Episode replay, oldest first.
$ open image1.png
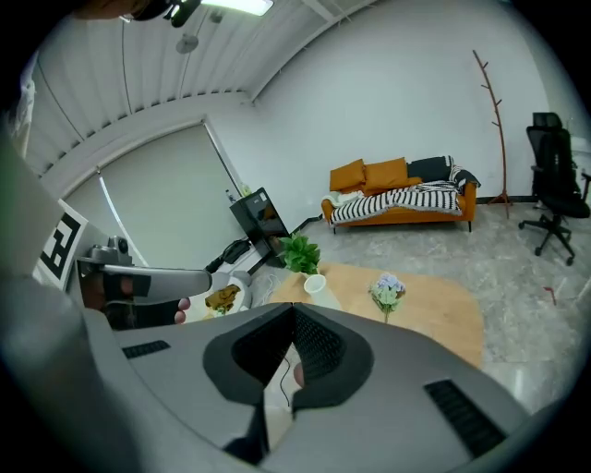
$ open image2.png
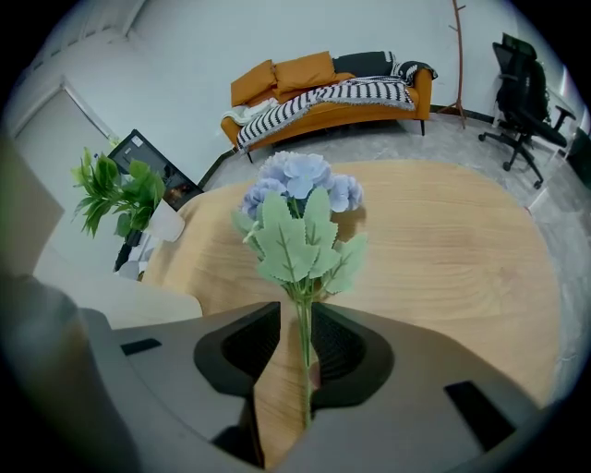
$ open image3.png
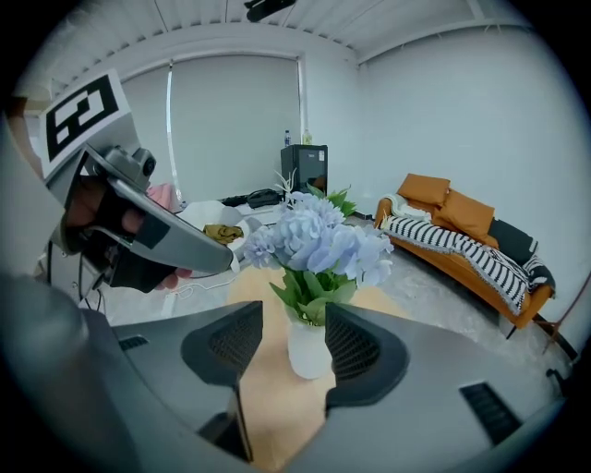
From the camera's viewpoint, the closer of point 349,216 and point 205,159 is point 205,159.
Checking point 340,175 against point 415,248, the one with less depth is point 415,248.
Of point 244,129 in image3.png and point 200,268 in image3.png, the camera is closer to point 200,268 in image3.png.
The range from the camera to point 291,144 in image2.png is 1.31 m.
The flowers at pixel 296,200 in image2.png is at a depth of 0.12 m.
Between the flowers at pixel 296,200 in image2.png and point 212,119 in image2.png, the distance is 2.36 m.
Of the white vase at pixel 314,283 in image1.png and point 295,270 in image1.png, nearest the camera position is the white vase at pixel 314,283 in image1.png.
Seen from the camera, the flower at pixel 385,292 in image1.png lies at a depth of 0.45 m.
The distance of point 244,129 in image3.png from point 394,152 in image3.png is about 2.04 m.
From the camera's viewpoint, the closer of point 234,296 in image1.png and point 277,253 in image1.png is point 234,296 in image1.png.
